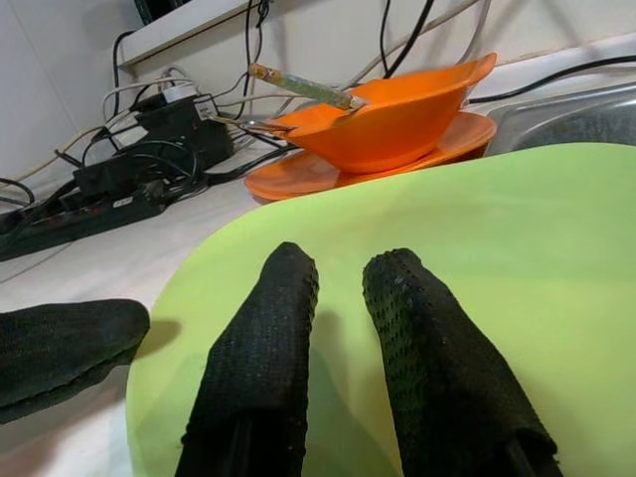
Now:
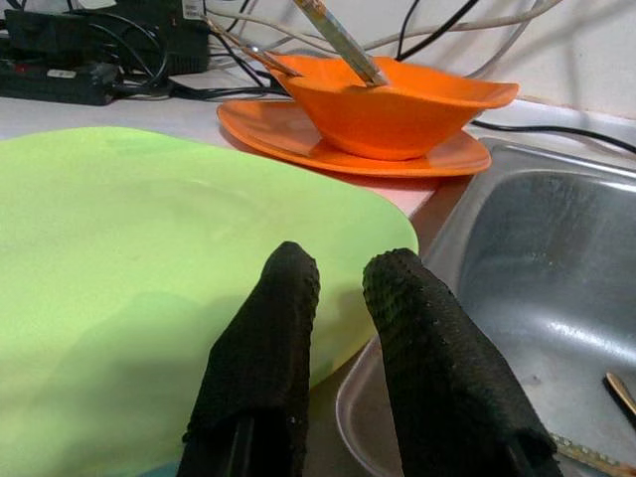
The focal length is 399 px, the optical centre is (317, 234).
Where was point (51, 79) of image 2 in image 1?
[116, 210]
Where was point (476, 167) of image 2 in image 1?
[483, 139]
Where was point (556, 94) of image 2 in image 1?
[551, 42]
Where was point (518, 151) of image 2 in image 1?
[530, 109]
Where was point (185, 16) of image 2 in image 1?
[201, 118]
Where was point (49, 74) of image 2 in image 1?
[114, 206]
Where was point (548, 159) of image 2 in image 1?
[562, 104]
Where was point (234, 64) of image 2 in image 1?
[253, 139]
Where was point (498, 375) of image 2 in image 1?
on the gripper
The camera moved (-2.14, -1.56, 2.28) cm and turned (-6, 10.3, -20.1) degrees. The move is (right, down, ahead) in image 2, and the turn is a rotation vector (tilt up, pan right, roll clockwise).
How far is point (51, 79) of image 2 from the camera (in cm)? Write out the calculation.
Match in image 1: (116, 210)
Lens distortion: small
Corrected for the turn = (116, 210) rotated by (6, -10.3, 20.1) degrees = (44, 72)
Disparity in x = 44 - 51 = -7 px, too small to triangulate
Depth by eye ~ 37.8 cm
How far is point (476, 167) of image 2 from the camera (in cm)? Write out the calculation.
Match in image 1: (483, 139)
Lens distortion: small
Corrected for the turn = (483, 139) rotated by (6, -10.3, 20.1) degrees = (436, 151)
Disparity in x = 436 - 476 = -40 px
Pixels from centre = 436 - 317 = 119 px
Depth = (focal length * move right - pixels from centre * move ahead) / disparity = (399 * (-2.14) - 119 * 2.28) / (-40) = (-853.86 - 271.32) / (-40) = -1125.18 / (-40) = 28.1 cm
